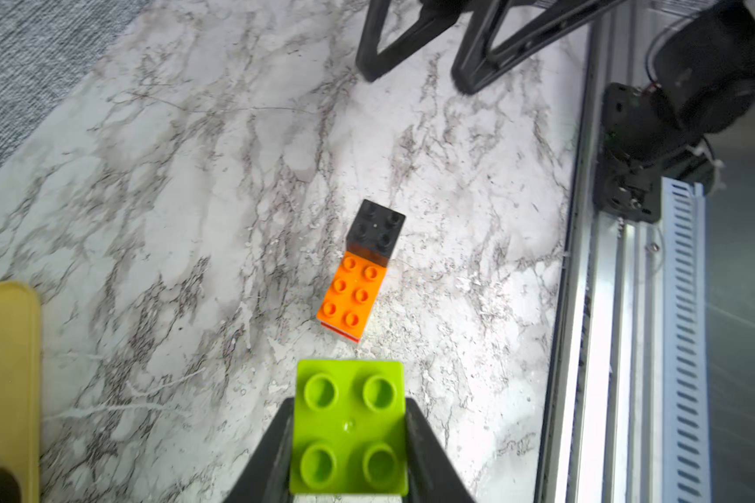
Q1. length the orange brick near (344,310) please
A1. about 4.9 cm

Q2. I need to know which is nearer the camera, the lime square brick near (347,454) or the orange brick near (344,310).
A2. the lime square brick

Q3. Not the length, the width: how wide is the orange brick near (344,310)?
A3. about 3.0 cm

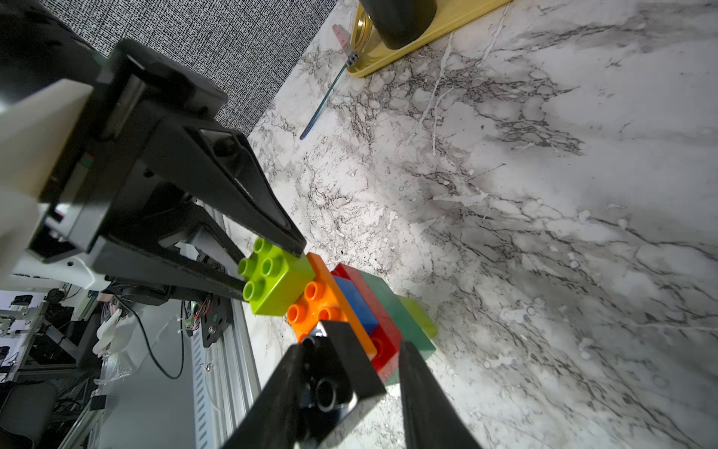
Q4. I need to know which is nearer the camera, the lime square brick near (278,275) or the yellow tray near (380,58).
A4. the lime square brick

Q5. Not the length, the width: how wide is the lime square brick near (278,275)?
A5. about 3.5 cm

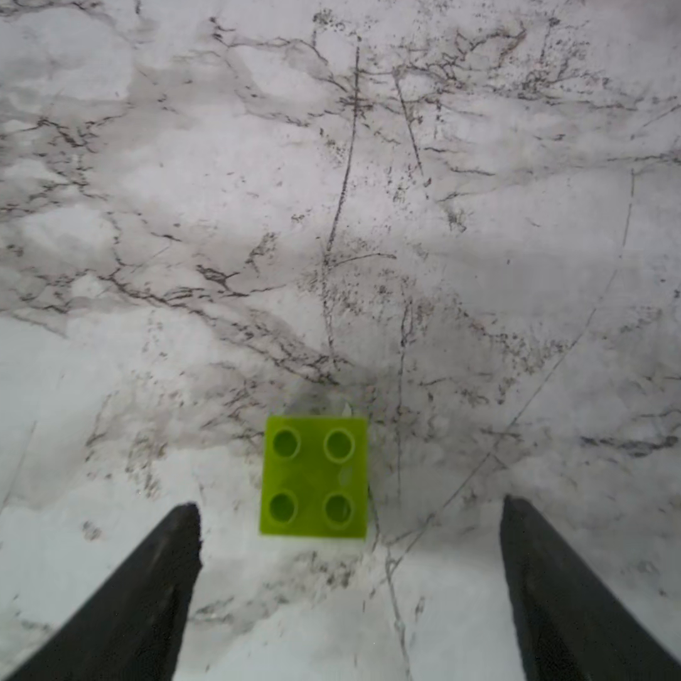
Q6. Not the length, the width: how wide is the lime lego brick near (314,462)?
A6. about 3.0 cm

